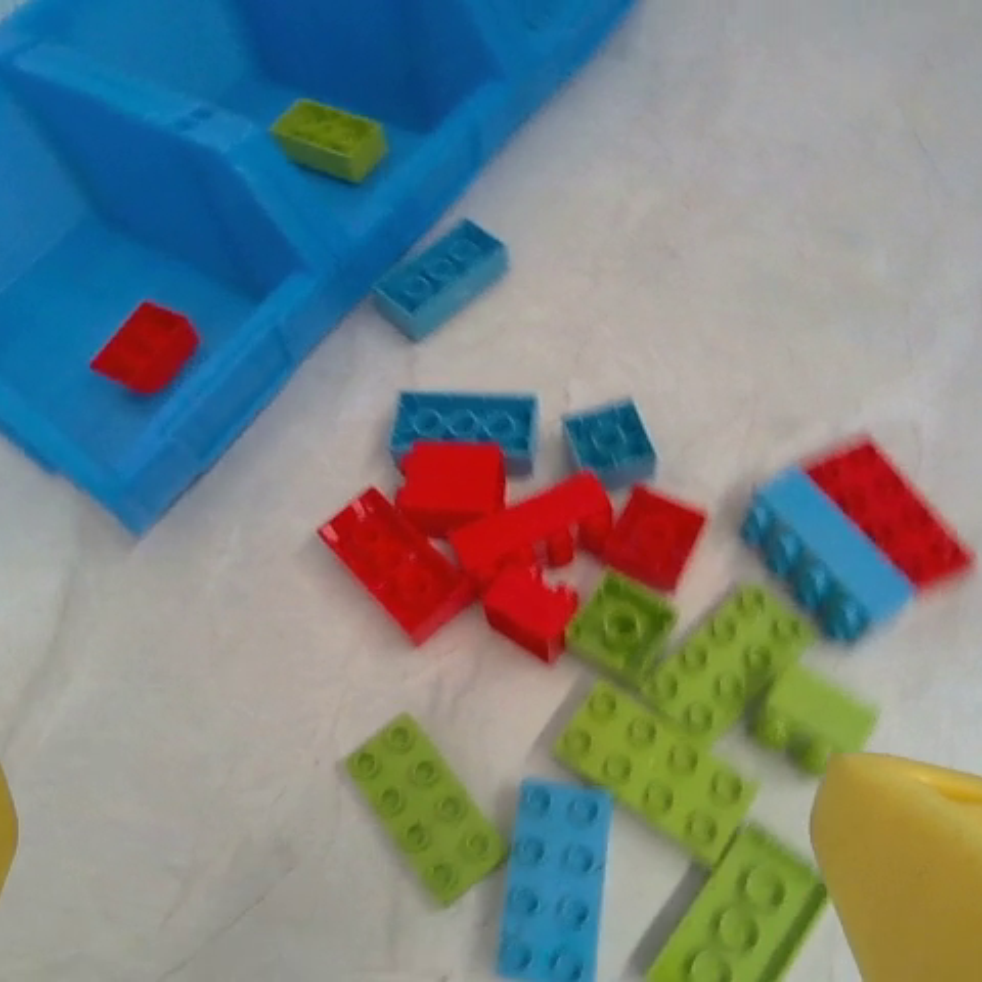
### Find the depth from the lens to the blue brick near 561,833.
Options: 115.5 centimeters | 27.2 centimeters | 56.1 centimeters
27.2 centimeters

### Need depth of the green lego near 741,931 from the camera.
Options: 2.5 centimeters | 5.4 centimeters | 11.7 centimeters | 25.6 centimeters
25.6 centimeters

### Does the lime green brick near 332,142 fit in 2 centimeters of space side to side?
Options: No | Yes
No

